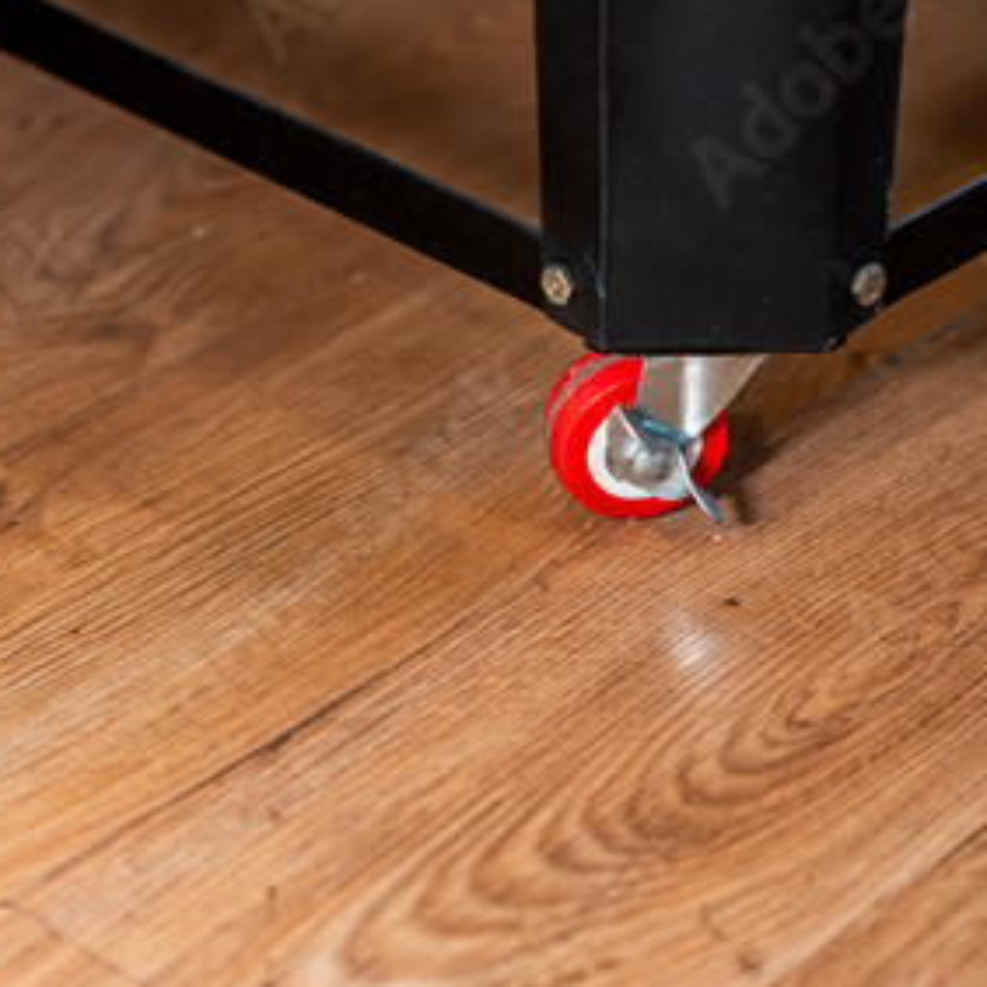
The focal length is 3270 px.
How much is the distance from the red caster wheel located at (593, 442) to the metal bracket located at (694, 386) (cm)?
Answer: approx. 3.4cm
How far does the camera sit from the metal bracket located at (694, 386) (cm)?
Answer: approx. 91.4cm
